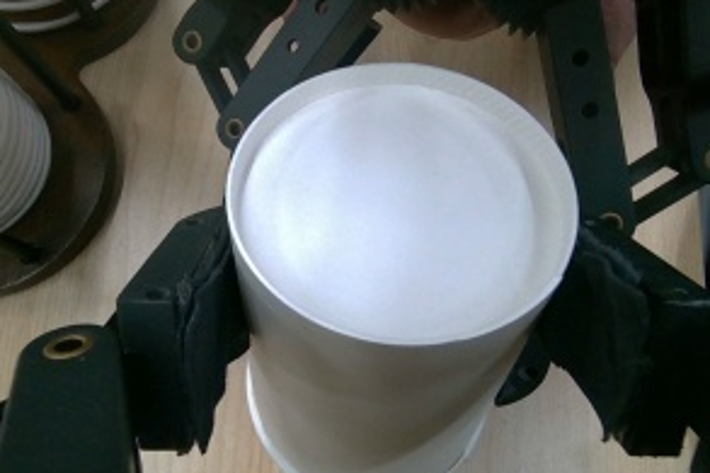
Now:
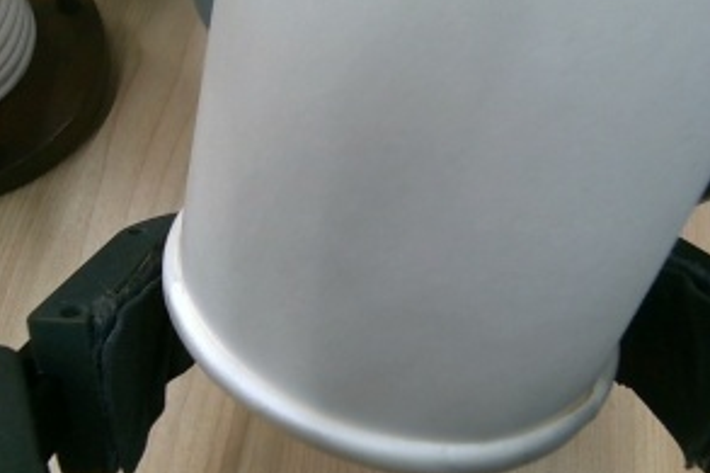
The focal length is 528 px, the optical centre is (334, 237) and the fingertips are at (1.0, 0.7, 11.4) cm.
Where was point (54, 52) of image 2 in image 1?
[66, 147]
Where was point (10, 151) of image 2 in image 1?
[54, 241]
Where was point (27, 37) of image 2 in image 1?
[45, 148]
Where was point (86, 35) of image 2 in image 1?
[90, 126]
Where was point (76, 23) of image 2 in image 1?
[79, 117]
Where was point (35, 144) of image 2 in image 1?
[69, 234]
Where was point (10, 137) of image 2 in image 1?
[51, 230]
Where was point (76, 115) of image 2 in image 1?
[100, 192]
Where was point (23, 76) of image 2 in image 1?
[46, 180]
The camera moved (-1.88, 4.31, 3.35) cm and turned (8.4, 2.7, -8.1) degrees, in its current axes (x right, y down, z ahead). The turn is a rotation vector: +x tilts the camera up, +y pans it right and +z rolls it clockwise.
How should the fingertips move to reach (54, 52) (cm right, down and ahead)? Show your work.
Same point in image 1: (66, 147)
Lens distortion: small
With the camera's turn undone = (66, 147) rotated by (-8.4, -2.7, 8.1) degrees = (50, 185)
Shift in y = 185 - 52 = 133 px
Pixels from centre = 185 - 237 = -52 px
Depth = (focal length * move down - pixels from centre * move ahead) / shift = (528 * 4.31 - (-52) * 3.35) / 133 = (2275.68 - (-174.2)) / 133 = 2449.88 / 133 = 18.4 cm
Right of the camera ~ -9.9 cm
Down from the camera ~ -6.5 cm
Offset = (right, down, depth) - fingertips = (-9.9, -6.5, 18.4) - (1.0, 0.7, 11.4) = (-10.9, -7.2, 7.0) cm
Is that point where the fingertips would close? no
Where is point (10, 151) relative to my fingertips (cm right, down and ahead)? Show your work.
Same point in image 1: (54, 241)
Lens distortion: small
With the camera's turn undone = (54, 241) rotated by (-8.4, -2.7, 8.1) degrees = (16, 277)
Shift in y = 277 - 151 = 126 px
Pixels from centre = 277 - 237 = 40 px
Depth = (focal length * move down - pixels from centre * move ahead) / shift = (528 * 4.31 - 40 * 3.35) / 126 = (2275.68 - 134) / 126 = 2141.68 / 126 = 17.0 cm
Right of the camera = (x - centre x) * depth / focal length = (10 - 334) * 17.0 / 528 = -10.4 cm
Down from the camera = (y - centre y) * depth / focal length = (151 - 237) * 17.0 / 528 = -2.8 cm
Offset = (right, down, depth) - fingertips = (-10.4, -2.8, 17.0) - (1.0, 0.7, 11.4) = (-11.4, -3.5, 5.6) cm
Is that point where the fingertips would close? no
